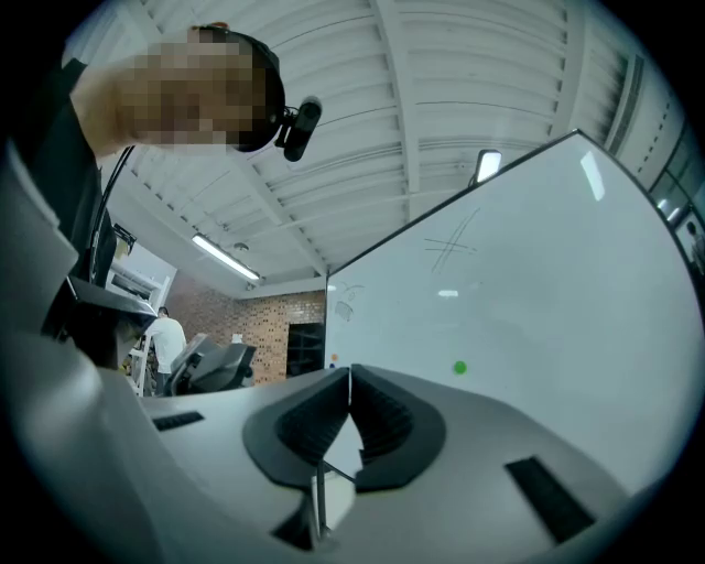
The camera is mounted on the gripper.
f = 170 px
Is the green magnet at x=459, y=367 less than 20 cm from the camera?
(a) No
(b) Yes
a
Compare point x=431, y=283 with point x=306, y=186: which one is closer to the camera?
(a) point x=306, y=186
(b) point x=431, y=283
b
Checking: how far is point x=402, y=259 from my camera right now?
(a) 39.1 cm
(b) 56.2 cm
b
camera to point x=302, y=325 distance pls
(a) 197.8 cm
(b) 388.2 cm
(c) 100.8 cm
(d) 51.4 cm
a
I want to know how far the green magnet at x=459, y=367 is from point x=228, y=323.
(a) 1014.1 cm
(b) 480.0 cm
b
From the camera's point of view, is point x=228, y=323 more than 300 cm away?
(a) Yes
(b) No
a
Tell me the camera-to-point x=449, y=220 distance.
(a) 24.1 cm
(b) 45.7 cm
b
